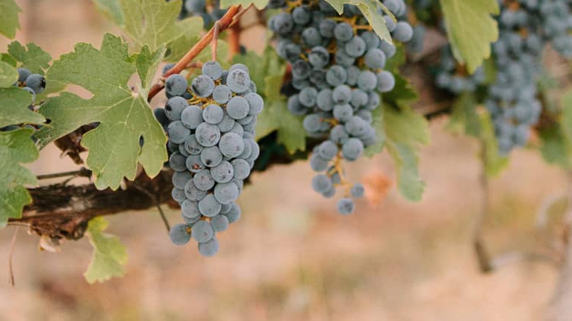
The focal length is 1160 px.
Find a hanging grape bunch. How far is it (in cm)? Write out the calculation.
Position in the image: (209, 148)
Edges: (202, 253), (216, 61)
Size in the image = √((216 - 202)² + (253 - 61)²) = 193 px
Physical size ≈ 13.7 cm
Depth = focal length × physical size / size in the image = 1160 × 13.7 / 193 = 82.3 cm
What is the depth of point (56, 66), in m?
0.839
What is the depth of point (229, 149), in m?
0.810
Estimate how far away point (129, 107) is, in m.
0.834
